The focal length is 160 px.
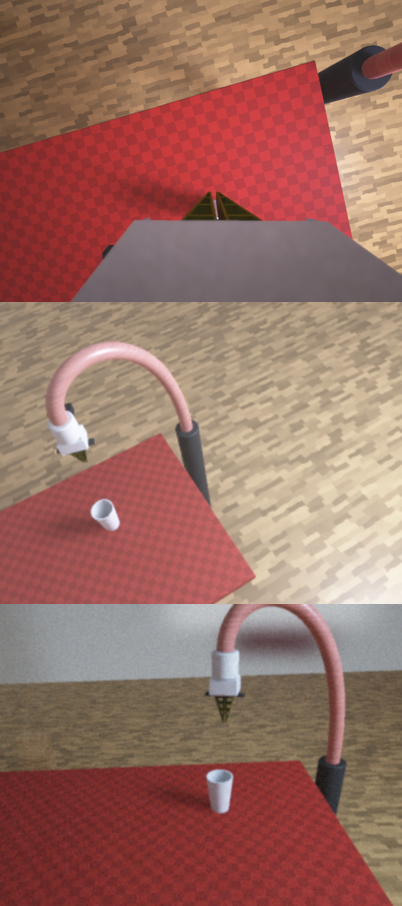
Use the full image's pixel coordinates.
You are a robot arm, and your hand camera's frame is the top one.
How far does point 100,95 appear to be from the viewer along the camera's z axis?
3.456ft

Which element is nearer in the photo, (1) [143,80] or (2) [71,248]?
(2) [71,248]

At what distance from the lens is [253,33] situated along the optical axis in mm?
1005

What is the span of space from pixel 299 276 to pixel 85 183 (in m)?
0.446

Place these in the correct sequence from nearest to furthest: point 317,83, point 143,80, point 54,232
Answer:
point 317,83 < point 54,232 < point 143,80

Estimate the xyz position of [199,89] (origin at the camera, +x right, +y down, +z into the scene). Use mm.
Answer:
(-10, -403, 1040)

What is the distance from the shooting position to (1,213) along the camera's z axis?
37.9cm

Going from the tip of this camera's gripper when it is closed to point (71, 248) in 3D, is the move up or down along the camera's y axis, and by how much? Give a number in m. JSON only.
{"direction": "down", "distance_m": 0.194}

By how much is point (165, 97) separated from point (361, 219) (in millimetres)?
1578

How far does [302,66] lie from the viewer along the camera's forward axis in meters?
0.340

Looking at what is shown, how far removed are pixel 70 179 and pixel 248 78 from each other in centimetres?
104.8

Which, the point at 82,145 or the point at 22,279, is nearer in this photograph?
the point at 82,145

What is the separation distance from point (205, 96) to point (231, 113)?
0.223 ft

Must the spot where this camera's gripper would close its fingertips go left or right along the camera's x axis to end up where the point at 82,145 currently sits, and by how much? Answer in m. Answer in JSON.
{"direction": "left", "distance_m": 0.284}

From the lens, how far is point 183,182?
366 mm

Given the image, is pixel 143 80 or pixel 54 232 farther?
pixel 143 80

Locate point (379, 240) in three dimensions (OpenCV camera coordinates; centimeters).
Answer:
(125.7, 62.5, 111.2)

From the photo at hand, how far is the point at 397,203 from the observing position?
1.087 meters

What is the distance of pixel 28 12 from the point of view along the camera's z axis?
1014 mm

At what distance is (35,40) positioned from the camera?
102.9cm

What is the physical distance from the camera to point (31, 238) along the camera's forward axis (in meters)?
0.384

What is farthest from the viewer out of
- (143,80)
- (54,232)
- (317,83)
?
(143,80)

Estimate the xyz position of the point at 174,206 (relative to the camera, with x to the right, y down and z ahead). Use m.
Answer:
(-0.063, 0.129, 0.371)

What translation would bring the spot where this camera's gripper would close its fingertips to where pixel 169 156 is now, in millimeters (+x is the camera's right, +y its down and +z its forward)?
(-83, -30, 211)

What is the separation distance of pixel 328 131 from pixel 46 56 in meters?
1.571

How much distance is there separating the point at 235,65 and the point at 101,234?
1.091 meters

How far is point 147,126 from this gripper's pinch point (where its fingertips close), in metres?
0.263
